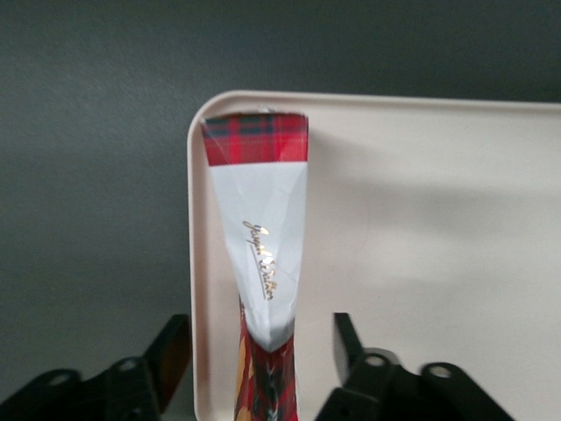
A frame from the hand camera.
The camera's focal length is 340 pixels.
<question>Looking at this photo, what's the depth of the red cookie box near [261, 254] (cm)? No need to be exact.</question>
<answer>14 cm or so.</answer>
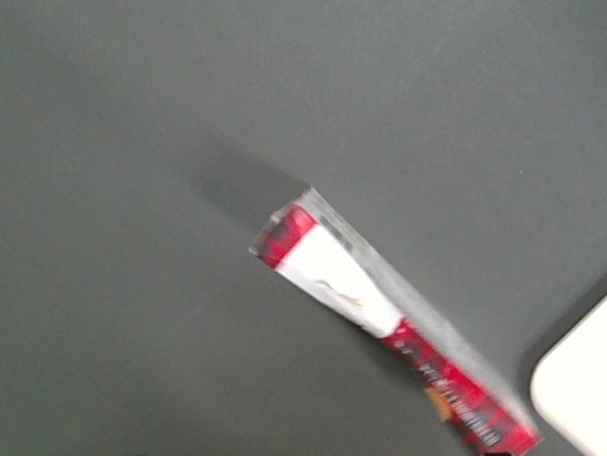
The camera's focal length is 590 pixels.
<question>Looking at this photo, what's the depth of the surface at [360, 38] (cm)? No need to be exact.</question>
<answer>41 cm or so.</answer>
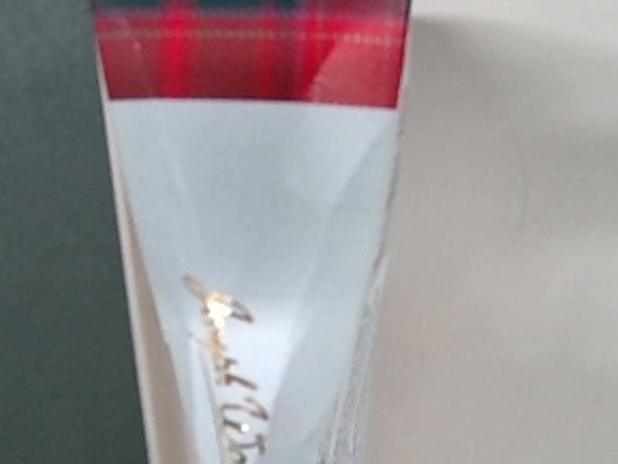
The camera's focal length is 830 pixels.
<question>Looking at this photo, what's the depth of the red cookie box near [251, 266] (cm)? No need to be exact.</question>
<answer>12 cm or so.</answer>
